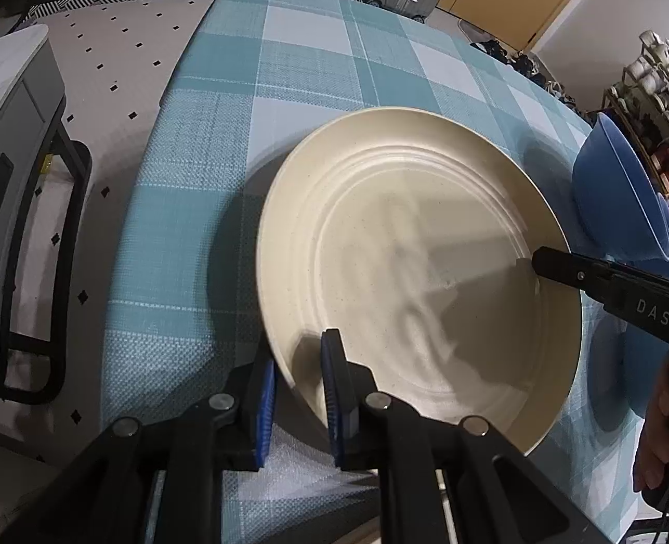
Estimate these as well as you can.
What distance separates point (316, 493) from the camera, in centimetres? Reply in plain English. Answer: I'd estimate 11.6 centimeters.
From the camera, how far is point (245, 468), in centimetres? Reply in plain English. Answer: The camera is 6.6 centimeters from point (245, 468).
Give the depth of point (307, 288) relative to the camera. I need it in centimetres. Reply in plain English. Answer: Roughly 13.6 centimeters from the viewpoint.
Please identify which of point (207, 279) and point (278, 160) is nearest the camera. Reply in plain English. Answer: That would be point (207, 279).
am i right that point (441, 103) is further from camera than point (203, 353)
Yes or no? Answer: yes
